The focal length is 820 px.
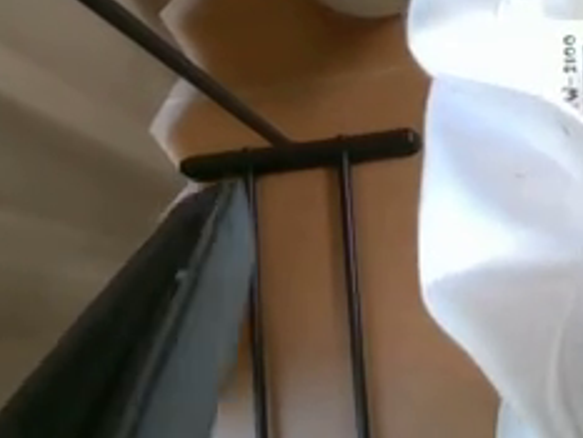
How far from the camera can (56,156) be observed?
1.099 meters

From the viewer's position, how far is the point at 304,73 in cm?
137.5

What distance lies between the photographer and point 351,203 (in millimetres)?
1301

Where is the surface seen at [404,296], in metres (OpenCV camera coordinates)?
(0.176, 0.119, 1.244)

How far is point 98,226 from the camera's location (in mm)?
1249

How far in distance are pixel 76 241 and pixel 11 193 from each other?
115 millimetres

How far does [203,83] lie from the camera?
1028 mm

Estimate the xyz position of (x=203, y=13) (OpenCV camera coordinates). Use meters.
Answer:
(-0.144, -0.355, 1.460)

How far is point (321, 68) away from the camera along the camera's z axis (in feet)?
4.480

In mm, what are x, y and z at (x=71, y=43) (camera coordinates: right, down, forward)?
(-290, -238, 1178)

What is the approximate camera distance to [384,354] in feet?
4.075

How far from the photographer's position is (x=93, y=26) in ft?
3.942

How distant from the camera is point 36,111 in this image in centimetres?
103.6
